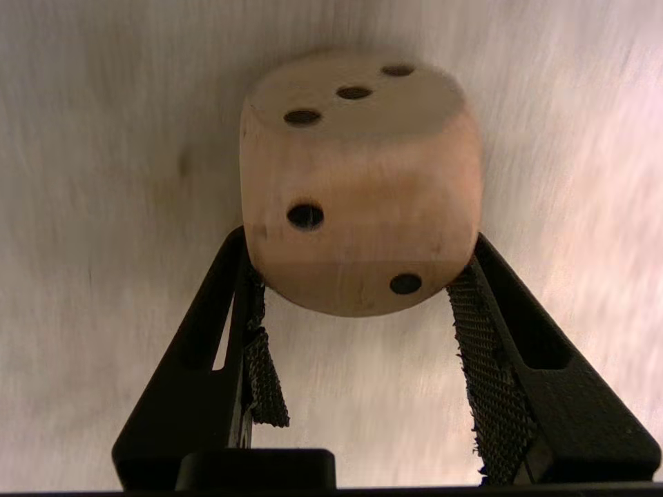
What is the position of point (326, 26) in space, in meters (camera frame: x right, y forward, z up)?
(-0.002, 0.119, 0.059)

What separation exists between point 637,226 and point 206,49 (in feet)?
0.499

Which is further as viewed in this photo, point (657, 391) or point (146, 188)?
point (657, 391)

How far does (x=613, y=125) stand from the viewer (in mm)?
139

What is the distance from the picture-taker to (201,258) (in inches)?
5.59

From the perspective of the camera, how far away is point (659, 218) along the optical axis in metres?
0.158

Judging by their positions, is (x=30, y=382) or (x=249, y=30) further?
(x=30, y=382)

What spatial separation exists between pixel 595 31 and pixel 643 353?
0.439 feet

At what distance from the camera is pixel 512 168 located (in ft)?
0.470

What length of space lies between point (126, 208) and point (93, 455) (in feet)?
0.373

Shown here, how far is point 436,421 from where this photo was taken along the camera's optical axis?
180mm

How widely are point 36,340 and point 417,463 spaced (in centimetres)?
15.5

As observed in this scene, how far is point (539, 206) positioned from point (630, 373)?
0.098m

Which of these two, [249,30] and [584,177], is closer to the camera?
[249,30]

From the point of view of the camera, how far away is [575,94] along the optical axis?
133 millimetres

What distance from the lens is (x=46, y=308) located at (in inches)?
5.44

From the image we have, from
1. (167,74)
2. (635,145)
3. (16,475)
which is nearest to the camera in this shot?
(167,74)

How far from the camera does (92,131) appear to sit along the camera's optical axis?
11.6 cm

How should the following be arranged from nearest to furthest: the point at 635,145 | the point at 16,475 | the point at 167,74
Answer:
the point at 167,74 → the point at 635,145 → the point at 16,475

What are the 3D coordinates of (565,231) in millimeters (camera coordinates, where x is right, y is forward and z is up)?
(80, 156, 6)

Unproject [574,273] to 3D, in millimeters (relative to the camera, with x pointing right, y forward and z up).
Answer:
(88, 164, -9)

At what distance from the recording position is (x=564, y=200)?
0.150 m

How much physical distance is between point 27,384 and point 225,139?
11.5 cm
